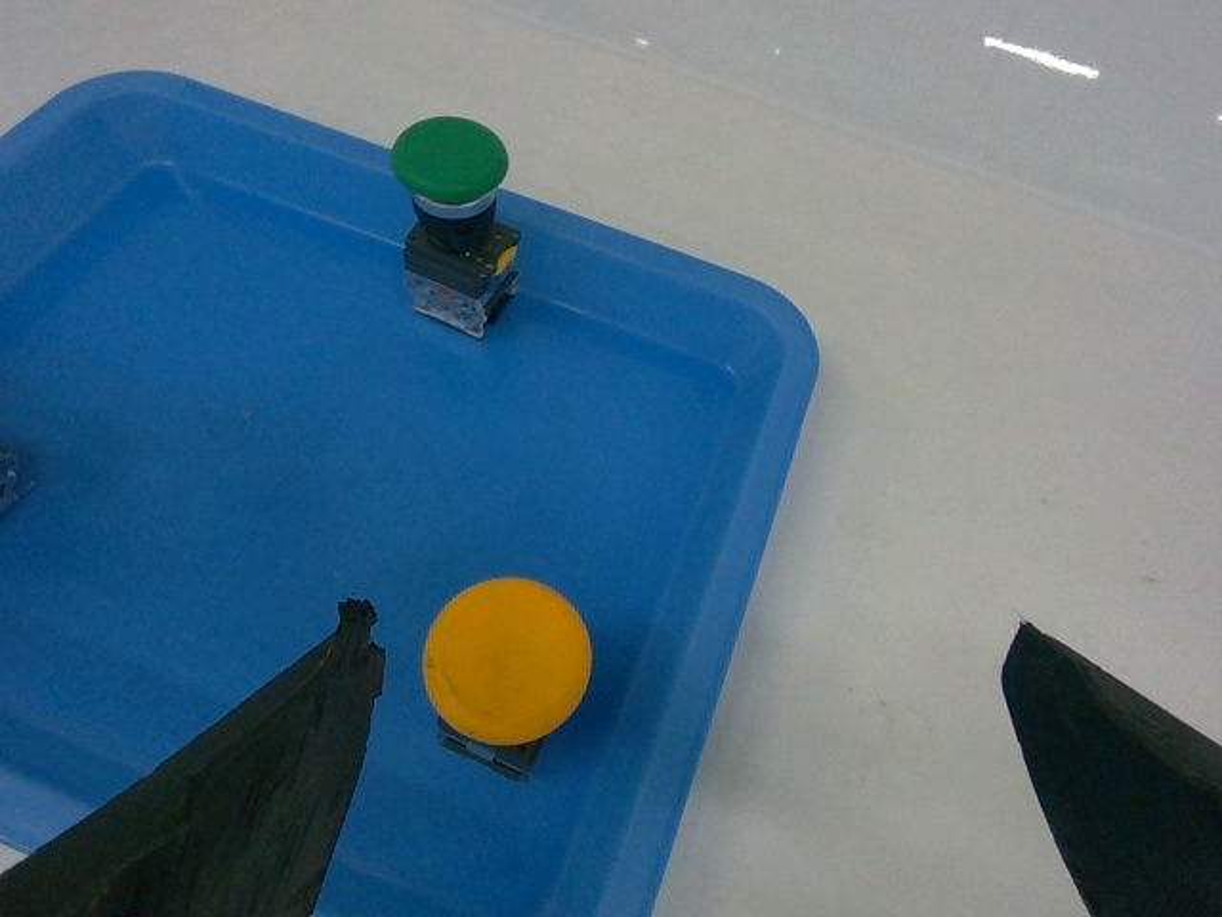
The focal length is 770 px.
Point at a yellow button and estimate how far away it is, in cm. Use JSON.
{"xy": [506, 660], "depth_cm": 17.3}
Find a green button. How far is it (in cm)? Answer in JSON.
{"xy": [451, 161], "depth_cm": 24.7}
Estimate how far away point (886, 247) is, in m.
0.364
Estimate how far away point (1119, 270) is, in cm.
37.4
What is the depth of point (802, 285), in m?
0.344
